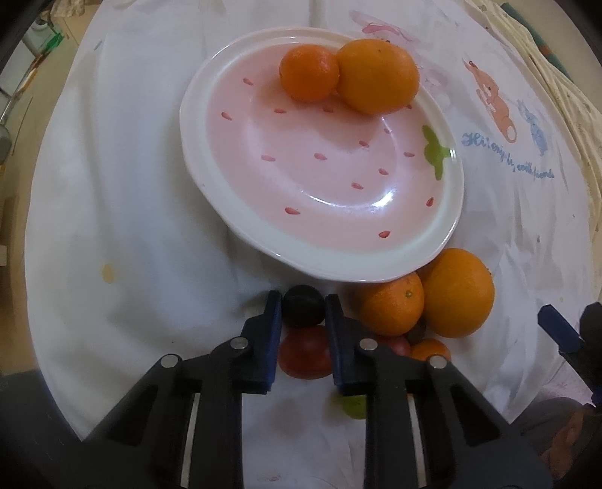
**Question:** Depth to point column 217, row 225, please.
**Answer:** 11 cm

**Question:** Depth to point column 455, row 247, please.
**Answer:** 16 cm

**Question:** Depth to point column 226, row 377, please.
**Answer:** 6 cm

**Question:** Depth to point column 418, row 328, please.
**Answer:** 13 cm

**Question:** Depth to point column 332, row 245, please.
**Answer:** 12 cm

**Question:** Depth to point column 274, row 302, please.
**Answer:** 11 cm

